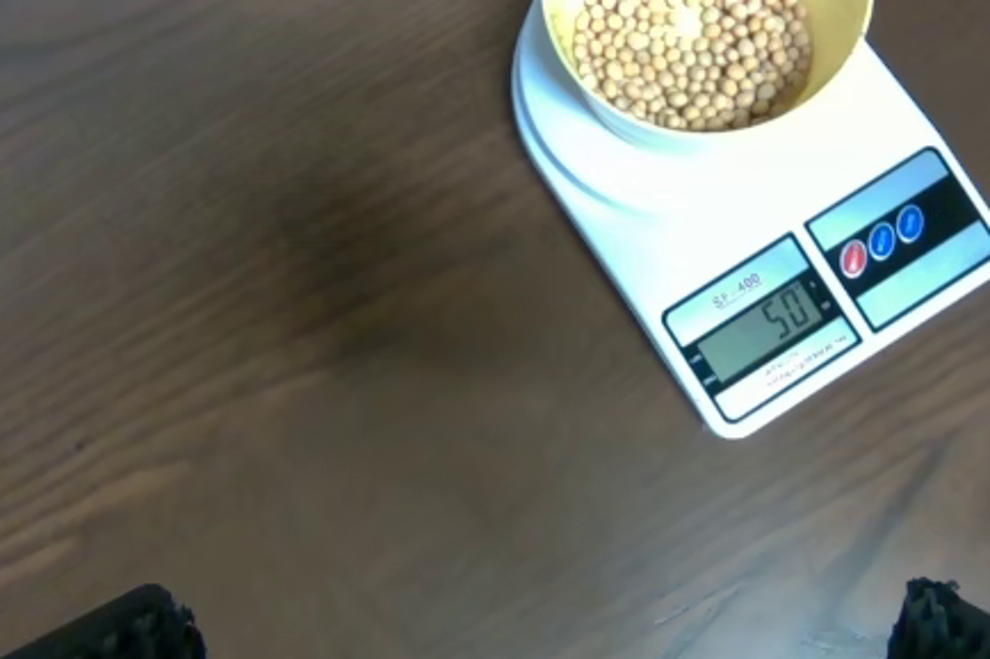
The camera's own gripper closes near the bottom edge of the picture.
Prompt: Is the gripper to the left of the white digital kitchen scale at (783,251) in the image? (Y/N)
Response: Y

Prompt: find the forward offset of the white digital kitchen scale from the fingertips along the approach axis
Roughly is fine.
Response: 9 in

